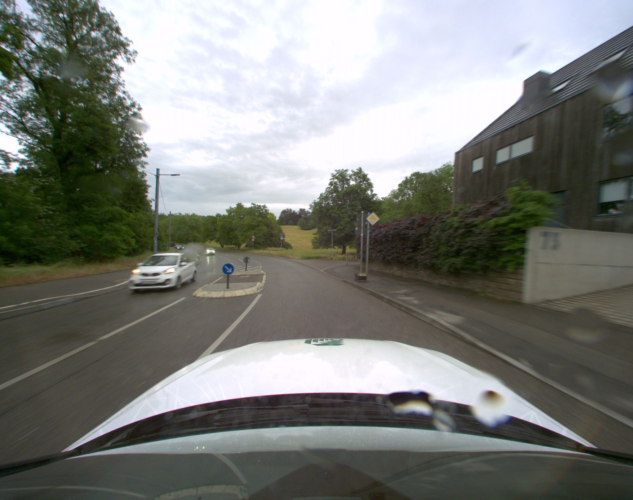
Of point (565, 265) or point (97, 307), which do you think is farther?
point (97, 307)

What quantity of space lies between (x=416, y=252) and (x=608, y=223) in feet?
21.9

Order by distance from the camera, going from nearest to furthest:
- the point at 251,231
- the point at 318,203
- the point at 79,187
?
the point at 79,187, the point at 318,203, the point at 251,231

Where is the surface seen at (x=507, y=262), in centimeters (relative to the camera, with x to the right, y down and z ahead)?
(489, 35, 620)

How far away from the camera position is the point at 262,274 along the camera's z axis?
45.5 feet

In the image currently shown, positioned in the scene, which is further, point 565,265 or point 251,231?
point 251,231

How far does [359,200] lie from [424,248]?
24000 millimetres

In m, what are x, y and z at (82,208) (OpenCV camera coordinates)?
(-20.26, -3.38, 20.15)

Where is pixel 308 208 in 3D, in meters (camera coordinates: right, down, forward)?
(-1.90, -6.17, 37.28)

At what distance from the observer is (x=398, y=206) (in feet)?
248

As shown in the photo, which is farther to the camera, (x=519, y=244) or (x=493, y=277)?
(x=493, y=277)

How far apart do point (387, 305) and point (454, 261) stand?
9.73 feet

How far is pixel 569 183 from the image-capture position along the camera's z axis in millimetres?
9822

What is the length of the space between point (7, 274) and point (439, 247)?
15692mm

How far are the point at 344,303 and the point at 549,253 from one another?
515 centimetres

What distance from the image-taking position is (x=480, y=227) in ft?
22.3

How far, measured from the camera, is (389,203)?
71.1 meters

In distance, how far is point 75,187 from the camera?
767 inches

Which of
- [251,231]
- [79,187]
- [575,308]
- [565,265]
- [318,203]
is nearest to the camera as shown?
[575,308]

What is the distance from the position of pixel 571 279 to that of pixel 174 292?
12077 mm

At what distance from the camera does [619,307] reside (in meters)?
4.87

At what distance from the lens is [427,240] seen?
358 inches

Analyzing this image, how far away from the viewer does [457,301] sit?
6.02 m
